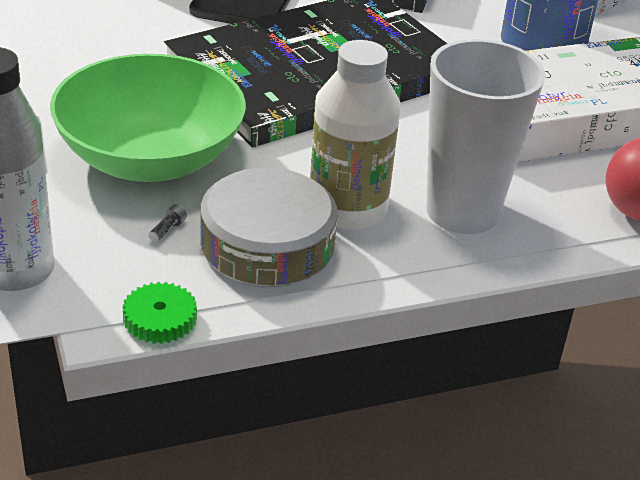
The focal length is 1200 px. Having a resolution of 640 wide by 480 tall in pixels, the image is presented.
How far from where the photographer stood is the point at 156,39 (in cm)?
95.9

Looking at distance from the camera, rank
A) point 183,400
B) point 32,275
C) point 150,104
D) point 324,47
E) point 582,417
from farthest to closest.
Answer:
point 582,417
point 183,400
point 324,47
point 150,104
point 32,275

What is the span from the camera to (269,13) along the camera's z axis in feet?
3.240

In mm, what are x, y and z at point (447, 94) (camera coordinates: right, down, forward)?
(77, -88, 721)

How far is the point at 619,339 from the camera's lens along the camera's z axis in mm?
2035

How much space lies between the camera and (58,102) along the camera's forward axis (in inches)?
31.80

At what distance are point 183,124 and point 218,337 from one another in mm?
213

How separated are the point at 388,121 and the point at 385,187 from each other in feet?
0.177

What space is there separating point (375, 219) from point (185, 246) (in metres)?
0.126

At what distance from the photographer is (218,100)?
844 millimetres

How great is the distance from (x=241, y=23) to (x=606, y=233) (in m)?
0.342

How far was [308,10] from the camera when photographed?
0.976 metres

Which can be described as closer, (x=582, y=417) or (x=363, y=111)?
(x=363, y=111)

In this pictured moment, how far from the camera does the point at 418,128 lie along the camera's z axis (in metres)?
0.881

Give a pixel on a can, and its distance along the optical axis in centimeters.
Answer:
(268, 227), 72.2 centimeters

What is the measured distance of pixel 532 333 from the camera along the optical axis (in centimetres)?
189.0

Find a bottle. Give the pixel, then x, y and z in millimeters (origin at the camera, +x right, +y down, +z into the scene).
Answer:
[356,135], at (22, -64, 736)

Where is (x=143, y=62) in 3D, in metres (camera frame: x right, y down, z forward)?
(-0.126, -0.127, 0.855)

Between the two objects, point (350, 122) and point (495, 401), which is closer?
point (350, 122)
